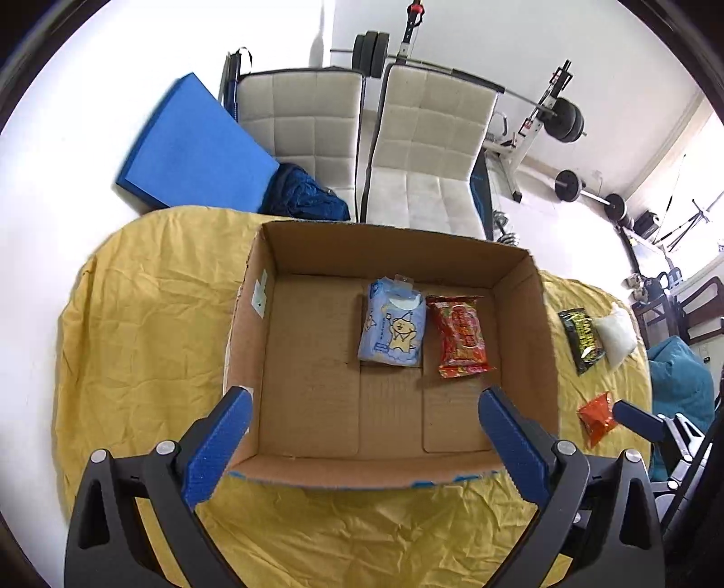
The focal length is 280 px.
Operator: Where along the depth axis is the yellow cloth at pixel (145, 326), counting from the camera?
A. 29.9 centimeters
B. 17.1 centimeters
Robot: A. 29.9 centimeters
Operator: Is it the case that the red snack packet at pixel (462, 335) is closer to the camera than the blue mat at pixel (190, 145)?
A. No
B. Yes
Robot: B. Yes
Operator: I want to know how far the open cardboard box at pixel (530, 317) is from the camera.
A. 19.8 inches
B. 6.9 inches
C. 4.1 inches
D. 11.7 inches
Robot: D. 11.7 inches
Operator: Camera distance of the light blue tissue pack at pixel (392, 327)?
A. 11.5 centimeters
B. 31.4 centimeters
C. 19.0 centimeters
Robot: B. 31.4 centimeters
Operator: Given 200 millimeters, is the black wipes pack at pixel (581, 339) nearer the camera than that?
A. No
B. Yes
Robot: A. No
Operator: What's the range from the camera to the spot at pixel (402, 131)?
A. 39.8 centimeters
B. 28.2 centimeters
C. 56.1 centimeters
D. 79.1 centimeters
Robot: D. 79.1 centimeters
